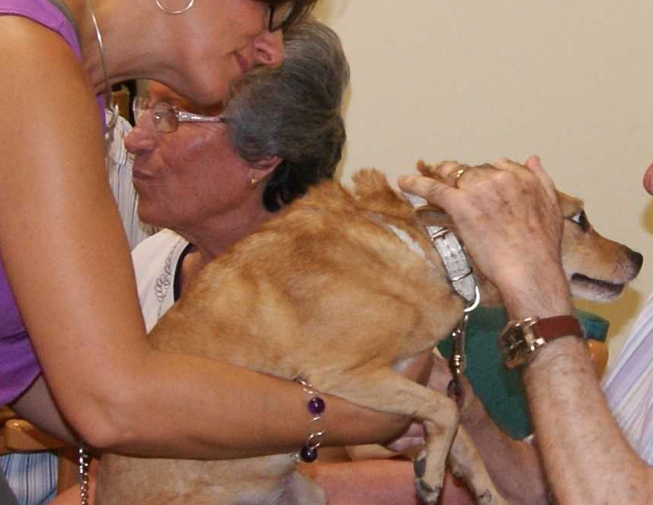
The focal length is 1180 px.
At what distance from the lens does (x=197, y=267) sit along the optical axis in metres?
2.32

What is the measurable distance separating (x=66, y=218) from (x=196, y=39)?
1.29 ft

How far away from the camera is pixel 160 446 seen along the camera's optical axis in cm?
128

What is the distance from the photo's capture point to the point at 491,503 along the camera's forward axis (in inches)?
72.9

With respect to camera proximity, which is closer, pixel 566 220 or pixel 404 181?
pixel 404 181

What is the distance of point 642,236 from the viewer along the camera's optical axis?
284 centimetres

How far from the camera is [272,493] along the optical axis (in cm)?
181

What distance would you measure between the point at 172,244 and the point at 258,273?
63cm

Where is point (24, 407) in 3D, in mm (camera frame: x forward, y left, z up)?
(1683, 430, -220)

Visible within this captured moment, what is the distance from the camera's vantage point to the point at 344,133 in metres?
2.26

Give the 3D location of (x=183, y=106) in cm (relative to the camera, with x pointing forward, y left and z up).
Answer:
(221, 27, 27)

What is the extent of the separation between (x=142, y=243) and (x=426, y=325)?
871 mm

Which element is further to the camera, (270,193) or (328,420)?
(270,193)

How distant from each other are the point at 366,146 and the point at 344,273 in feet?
3.34

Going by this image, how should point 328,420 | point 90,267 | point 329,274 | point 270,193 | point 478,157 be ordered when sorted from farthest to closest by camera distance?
point 478,157 > point 270,193 > point 329,274 > point 328,420 > point 90,267

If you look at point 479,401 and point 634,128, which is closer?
point 479,401

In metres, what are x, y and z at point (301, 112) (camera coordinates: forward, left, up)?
(2.17, 0.05, 0.26)

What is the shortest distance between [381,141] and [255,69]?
710 mm

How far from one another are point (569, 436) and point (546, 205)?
1.15 ft

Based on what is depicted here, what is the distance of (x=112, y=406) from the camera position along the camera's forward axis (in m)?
1.20

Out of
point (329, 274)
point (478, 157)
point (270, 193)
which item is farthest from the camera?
point (478, 157)

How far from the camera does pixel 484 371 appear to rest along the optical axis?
7.30ft

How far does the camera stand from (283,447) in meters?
1.44
